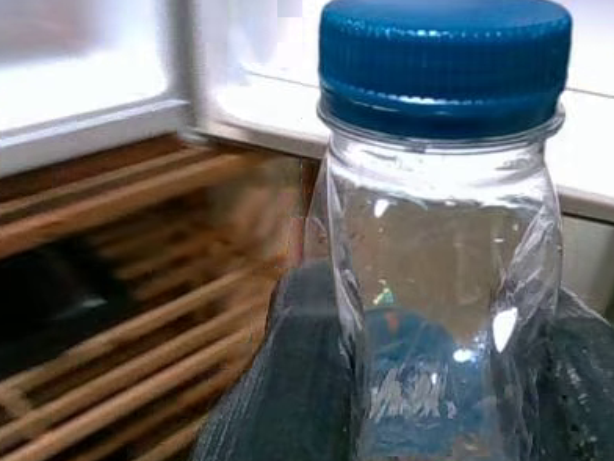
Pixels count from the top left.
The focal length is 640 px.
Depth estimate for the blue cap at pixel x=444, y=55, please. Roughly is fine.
6 centimetres.

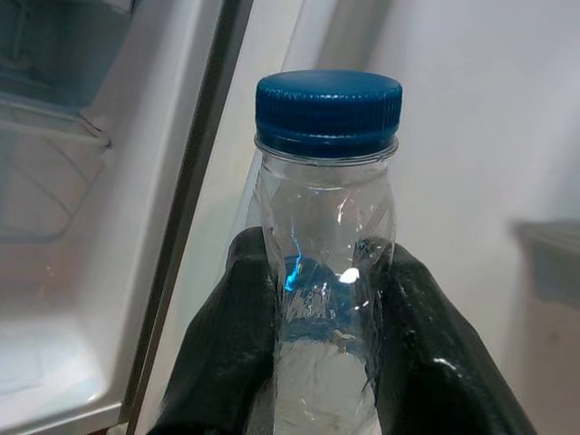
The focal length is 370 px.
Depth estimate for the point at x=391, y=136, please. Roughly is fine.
7 centimetres.

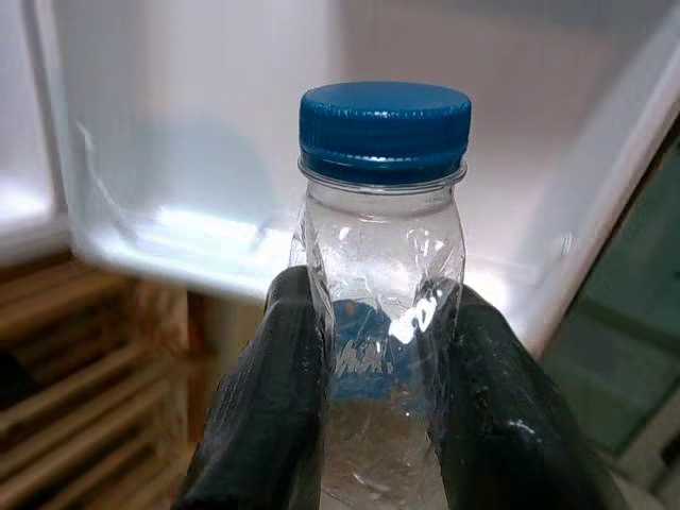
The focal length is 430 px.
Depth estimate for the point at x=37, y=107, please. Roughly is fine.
28 centimetres.

